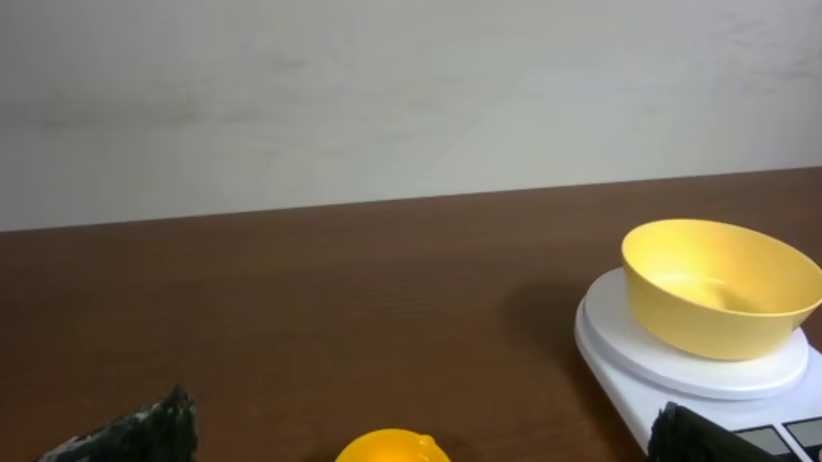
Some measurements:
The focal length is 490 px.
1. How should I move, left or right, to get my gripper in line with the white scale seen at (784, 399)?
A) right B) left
A) right
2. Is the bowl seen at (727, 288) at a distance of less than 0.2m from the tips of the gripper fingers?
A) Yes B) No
B) No
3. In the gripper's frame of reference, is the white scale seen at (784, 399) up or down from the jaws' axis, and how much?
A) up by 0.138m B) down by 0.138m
B) down by 0.138m
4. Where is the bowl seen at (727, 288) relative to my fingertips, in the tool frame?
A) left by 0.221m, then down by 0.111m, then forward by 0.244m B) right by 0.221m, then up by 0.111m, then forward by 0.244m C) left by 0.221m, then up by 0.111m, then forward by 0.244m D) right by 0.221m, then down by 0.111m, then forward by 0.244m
D) right by 0.221m, then down by 0.111m, then forward by 0.244m
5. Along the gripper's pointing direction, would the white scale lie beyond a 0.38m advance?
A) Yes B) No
B) No
